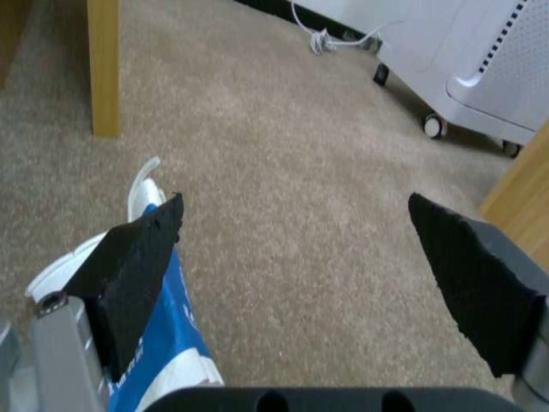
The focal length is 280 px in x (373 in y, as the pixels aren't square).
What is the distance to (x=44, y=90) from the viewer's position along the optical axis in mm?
310

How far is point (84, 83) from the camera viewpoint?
344 millimetres

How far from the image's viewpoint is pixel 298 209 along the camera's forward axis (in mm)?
354

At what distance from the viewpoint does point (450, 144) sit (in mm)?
815

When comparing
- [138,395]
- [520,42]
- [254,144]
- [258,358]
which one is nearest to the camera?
[138,395]

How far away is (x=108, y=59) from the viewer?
0.875 ft

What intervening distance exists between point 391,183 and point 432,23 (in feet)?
1.593

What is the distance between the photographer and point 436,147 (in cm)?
73.8

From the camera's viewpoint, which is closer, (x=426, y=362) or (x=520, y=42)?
(x=426, y=362)

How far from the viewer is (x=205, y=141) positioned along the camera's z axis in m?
0.369

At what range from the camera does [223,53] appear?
58.5 cm

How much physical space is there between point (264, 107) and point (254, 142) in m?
0.110

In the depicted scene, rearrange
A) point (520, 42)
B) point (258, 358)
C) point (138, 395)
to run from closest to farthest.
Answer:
point (138, 395) < point (258, 358) < point (520, 42)

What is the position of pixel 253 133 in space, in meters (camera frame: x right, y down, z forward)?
(-0.033, -0.083, 0.430)

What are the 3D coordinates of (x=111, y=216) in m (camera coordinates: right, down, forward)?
(-0.146, 0.007, 0.247)

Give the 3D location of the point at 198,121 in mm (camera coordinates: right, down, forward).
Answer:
(-108, -89, 391)

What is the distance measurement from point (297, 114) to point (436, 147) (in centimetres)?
43.4

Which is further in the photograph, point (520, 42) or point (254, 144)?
point (520, 42)

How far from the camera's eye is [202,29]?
62.5cm

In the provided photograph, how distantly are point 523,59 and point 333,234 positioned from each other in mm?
721

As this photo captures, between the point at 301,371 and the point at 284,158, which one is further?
the point at 284,158

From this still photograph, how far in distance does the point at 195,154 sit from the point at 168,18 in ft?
1.245

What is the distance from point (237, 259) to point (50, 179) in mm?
174
